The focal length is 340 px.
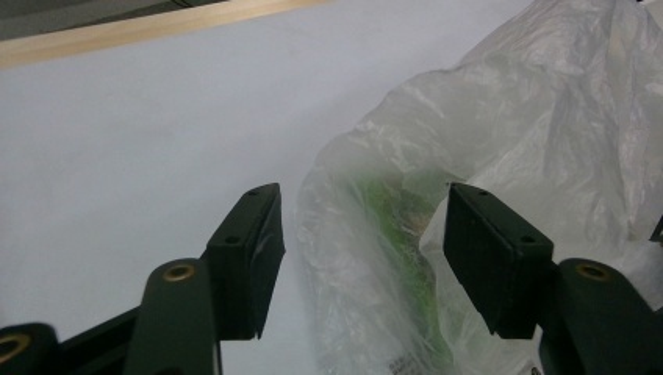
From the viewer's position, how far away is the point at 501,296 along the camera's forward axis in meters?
0.076

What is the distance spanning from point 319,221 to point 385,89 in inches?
6.43

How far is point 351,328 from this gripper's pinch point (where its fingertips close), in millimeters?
149

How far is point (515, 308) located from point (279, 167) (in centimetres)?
22.7

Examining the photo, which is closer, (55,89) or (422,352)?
(422,352)

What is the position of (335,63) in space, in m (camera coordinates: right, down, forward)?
(0.004, -0.128, 0.348)

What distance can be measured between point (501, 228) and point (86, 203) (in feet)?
0.900

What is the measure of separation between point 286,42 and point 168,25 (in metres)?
0.123

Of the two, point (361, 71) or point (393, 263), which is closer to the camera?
point (393, 263)

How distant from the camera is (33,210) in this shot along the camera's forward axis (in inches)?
9.38

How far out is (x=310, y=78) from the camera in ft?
1.092

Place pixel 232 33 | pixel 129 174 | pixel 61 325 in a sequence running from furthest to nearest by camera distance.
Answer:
pixel 232 33 → pixel 129 174 → pixel 61 325

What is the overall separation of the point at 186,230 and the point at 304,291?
0.315 feet

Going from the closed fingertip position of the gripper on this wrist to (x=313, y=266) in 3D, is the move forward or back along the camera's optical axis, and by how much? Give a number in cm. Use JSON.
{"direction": "forward", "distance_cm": 13.4}

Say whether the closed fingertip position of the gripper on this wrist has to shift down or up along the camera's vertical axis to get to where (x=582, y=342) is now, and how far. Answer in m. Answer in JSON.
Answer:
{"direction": "down", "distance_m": 0.018}

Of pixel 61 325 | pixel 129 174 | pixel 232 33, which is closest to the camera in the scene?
pixel 61 325

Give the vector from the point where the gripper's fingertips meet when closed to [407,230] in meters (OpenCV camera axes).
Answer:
(0.047, 0.024, 0.141)

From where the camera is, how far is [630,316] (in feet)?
0.188

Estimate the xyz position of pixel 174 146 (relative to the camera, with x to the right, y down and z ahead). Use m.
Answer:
(-0.129, -0.034, 0.277)

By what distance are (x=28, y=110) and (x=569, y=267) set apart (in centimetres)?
36.6

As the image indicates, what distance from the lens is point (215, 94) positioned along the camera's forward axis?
30.6 centimetres

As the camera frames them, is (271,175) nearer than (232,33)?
Yes

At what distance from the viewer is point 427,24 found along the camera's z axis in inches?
15.80

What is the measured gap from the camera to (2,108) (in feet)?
0.886

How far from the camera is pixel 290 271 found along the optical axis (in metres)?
0.245

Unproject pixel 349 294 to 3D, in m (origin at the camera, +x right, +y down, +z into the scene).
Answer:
(0.013, 0.076, 0.241)

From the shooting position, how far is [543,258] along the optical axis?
7.1 centimetres
